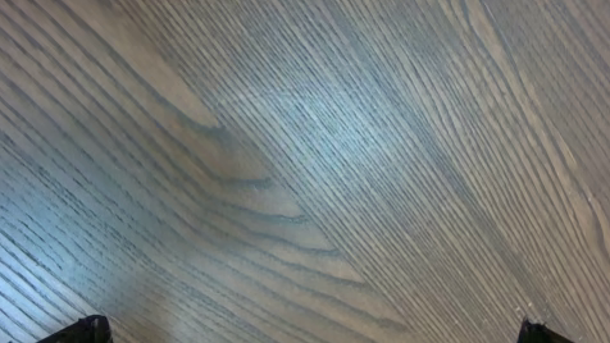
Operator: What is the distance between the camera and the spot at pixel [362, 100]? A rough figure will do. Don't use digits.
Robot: two hundred forty-two millimetres
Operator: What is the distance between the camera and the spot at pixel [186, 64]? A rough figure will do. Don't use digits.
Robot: two hundred nineteen millimetres
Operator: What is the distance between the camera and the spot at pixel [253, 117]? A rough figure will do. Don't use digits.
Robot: two hundred thirty millimetres
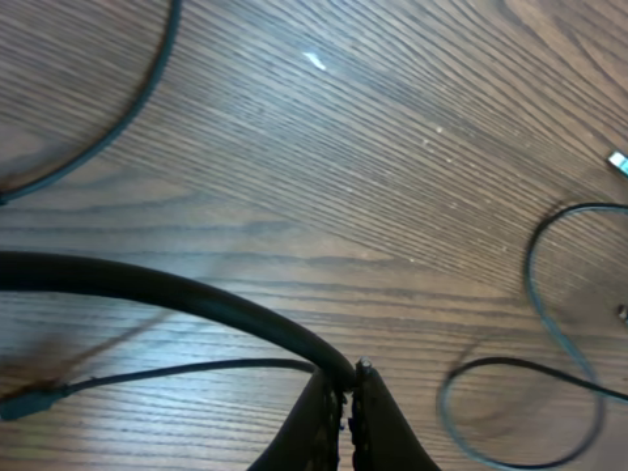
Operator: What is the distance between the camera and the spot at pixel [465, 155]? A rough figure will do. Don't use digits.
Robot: two hundred forty-four millimetres
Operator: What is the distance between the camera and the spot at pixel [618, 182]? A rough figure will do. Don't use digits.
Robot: two hundred seventy-nine millimetres
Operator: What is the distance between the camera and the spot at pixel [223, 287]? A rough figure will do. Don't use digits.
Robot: two hundred thirty-eight millimetres
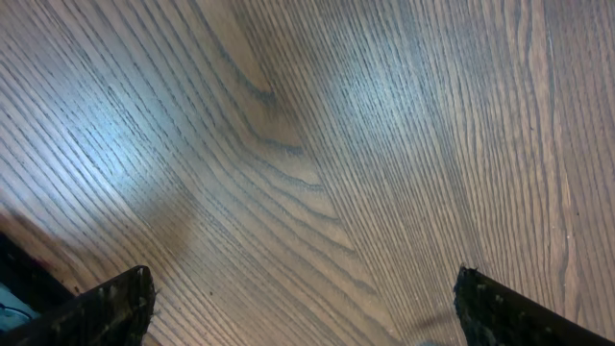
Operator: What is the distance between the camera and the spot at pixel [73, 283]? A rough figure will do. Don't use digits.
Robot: two hundred twenty-nine millimetres
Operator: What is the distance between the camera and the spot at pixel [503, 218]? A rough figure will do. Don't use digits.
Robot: two hundred thirty-seven millimetres
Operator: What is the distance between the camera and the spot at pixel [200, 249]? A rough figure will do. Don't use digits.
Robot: two hundred twenty-six millimetres
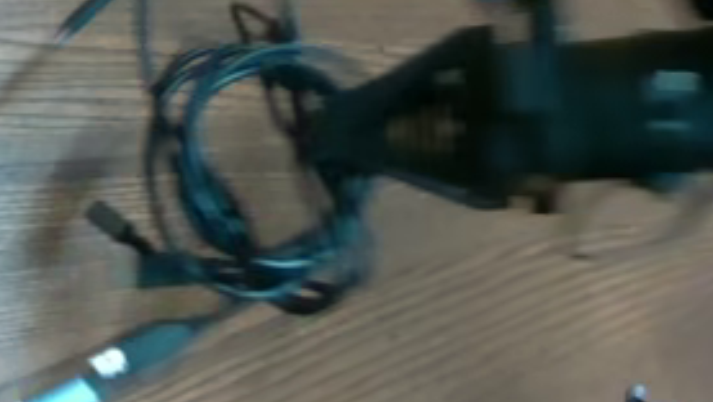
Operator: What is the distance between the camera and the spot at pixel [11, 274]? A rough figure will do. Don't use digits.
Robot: three hundred ninety-one millimetres
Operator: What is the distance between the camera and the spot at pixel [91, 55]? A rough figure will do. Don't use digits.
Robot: four hundred forty-eight millimetres
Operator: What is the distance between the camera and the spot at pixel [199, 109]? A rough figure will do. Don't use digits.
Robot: four hundred seventy-seven millimetres
